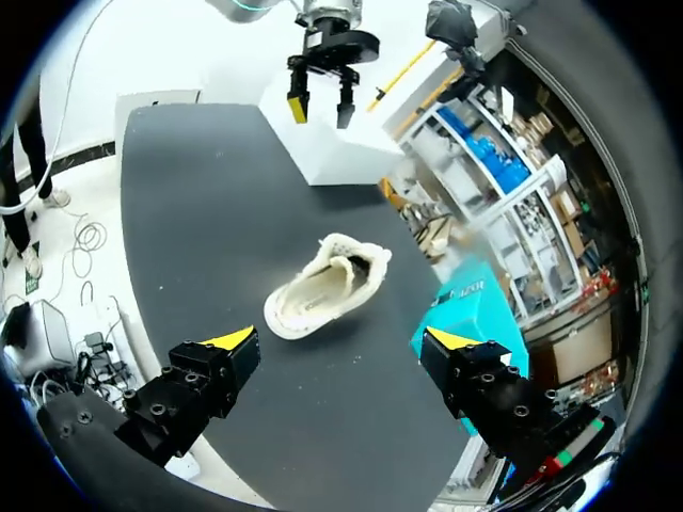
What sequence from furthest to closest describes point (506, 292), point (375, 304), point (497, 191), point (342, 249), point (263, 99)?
point (497, 191), point (506, 292), point (263, 99), point (375, 304), point (342, 249)

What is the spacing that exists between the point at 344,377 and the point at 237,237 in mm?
281

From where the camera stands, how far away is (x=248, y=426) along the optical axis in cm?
20.4

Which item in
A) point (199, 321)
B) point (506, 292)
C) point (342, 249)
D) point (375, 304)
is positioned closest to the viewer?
point (199, 321)

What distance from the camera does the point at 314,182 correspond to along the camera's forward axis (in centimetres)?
50.9

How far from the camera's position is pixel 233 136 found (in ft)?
1.454

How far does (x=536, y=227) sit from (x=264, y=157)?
2.228 meters

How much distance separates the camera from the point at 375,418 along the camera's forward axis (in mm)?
305

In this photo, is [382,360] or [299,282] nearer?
[299,282]

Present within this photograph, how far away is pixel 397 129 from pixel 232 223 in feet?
6.926

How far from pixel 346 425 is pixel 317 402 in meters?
0.065

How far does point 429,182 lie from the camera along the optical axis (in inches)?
87.22

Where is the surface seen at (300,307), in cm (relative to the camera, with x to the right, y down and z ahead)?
(-6.0, 7.7, 31.1)

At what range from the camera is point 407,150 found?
7.561 feet

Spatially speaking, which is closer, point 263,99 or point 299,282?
point 299,282

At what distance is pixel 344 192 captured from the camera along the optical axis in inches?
22.65

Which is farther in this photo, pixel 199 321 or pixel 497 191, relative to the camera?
pixel 497 191

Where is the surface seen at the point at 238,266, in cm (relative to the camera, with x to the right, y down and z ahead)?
(-15.6, 1.9, 31.3)

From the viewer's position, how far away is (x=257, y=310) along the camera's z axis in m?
0.297

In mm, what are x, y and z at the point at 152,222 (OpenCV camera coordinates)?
(-290, -48, 250)

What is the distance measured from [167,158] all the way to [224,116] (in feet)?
0.775

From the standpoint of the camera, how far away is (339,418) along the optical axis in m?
0.276

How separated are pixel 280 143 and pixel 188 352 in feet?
1.896
